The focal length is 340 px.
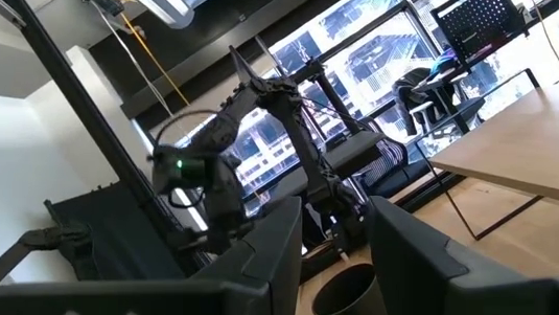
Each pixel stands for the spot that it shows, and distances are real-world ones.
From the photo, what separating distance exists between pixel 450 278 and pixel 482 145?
1.386 ft

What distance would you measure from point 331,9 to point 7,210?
3.40 m

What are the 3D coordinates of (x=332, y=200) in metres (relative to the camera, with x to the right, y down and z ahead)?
(0.121, 0.095, 0.753)

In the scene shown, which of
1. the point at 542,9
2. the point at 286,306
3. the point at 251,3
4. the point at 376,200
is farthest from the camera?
the point at 251,3

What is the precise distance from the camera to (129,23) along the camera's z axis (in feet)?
12.08

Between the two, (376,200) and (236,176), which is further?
(236,176)

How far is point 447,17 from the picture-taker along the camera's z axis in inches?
86.07

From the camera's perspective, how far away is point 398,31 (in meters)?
3.54

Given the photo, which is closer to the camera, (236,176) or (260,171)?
(236,176)

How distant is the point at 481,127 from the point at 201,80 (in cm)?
354.7

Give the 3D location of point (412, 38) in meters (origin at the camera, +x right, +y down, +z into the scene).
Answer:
(1.439, -1.291, 3.526)

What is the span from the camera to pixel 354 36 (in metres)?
3.58

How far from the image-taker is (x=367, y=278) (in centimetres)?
35.1

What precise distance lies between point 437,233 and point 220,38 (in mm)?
3816

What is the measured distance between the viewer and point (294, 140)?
776 millimetres

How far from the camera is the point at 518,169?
29.6cm

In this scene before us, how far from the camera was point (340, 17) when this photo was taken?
3591 mm

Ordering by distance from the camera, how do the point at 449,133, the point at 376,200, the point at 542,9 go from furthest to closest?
the point at 449,133 → the point at 542,9 → the point at 376,200

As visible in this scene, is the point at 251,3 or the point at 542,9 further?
the point at 251,3

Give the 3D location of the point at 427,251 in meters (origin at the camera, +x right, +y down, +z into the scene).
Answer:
(0.030, 0.019, 0.067)

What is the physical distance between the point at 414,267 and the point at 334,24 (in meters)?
3.87

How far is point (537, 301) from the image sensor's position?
38mm

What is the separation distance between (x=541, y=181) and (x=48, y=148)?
159.78 inches
